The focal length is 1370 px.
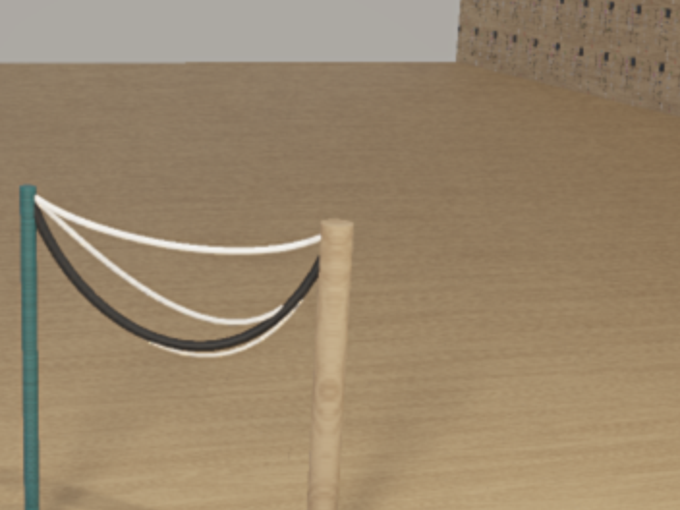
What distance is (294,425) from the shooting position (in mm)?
1532

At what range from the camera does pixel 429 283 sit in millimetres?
2182

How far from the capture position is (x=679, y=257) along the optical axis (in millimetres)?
2433

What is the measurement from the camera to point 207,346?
114.1 centimetres

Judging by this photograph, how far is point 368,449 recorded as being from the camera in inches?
58.14

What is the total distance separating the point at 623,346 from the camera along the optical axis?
189.8 cm

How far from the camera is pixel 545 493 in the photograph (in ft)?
4.554

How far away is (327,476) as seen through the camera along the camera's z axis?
116.6cm

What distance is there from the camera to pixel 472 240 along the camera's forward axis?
249.2 centimetres
